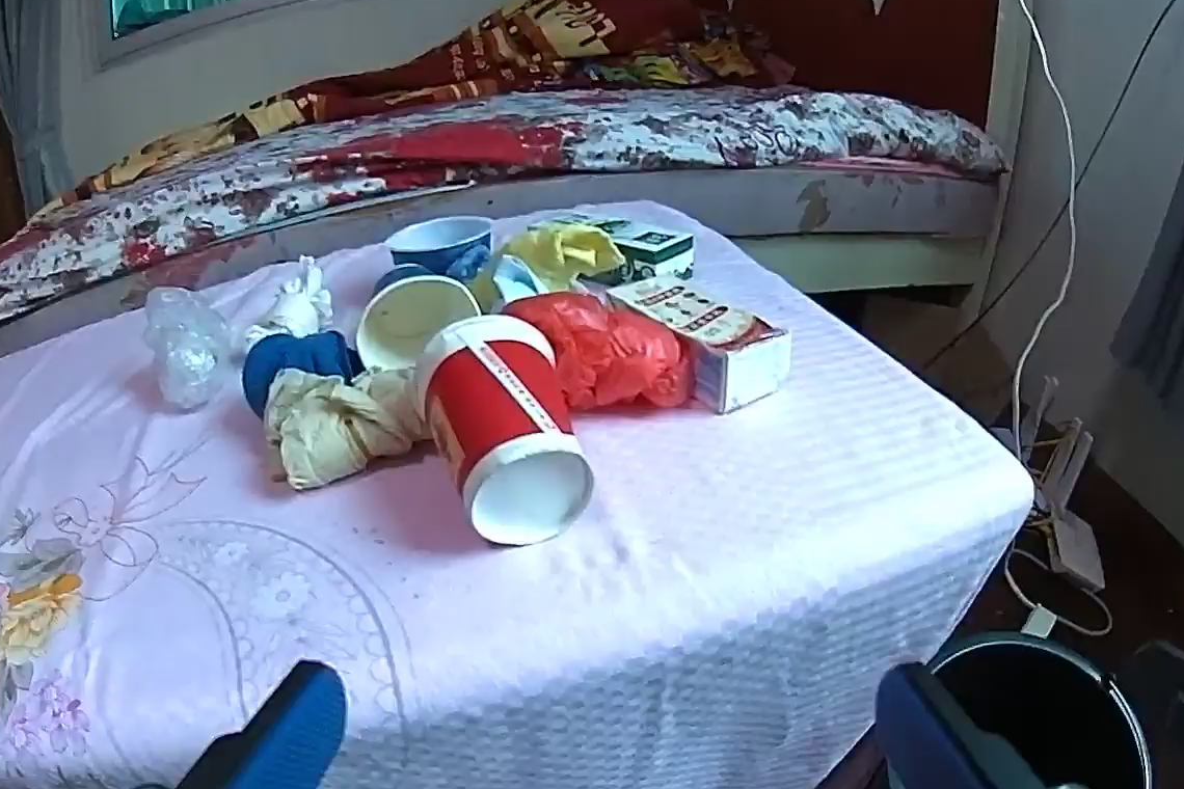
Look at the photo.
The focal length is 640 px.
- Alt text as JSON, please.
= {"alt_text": "Cups, crumpled bags and small boxes piled on a pink tablecloth beside a bed"}
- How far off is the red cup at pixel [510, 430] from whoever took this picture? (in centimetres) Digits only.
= 23.1
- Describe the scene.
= A table with a pale pink cloth holds a jumble of paper cups, crumpled plastic bags and small boxes. Behind it is a bed with floral bedding, and a dark bin stands at the lower right. Two blue gripper fingers show at the bottom edge.
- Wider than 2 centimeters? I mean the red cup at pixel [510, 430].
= yes
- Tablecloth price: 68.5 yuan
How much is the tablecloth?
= 68.5 yuan
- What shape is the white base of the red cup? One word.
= Round
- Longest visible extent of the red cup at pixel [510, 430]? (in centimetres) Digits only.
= 10.2
